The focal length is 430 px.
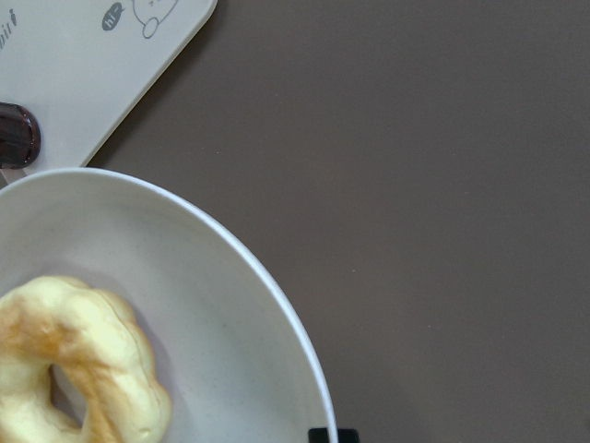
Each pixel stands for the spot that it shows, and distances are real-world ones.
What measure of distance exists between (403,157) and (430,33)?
0.265 feet

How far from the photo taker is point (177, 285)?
184mm

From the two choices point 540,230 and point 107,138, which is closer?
point 540,230

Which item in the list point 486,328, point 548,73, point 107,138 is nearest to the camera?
point 548,73

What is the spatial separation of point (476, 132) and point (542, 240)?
0.079 metres

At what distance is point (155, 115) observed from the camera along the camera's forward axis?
371 millimetres

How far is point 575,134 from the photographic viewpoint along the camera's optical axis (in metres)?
0.252

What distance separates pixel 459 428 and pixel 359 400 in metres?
0.073

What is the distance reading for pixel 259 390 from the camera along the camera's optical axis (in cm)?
17.7

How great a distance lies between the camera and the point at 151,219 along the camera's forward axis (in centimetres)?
17.7

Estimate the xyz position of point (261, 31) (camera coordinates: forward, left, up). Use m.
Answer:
(0.323, 0.026, 0.142)

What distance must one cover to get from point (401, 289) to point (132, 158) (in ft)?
0.855

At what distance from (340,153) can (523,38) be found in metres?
0.133

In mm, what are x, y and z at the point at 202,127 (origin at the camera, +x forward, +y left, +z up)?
(354, 78, 77)

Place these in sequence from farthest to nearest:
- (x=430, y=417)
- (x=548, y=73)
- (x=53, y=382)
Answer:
(x=430, y=417), (x=548, y=73), (x=53, y=382)

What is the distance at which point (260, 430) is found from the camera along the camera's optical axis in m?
0.178

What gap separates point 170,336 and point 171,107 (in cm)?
23.3

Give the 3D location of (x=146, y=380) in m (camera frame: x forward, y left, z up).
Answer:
(0.187, 0.066, -0.070)

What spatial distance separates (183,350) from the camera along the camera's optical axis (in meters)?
0.190

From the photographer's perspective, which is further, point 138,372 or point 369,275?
point 369,275

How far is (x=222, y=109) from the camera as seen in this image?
34.4 cm

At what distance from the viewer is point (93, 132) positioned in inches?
15.70

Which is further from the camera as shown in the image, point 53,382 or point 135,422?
point 53,382
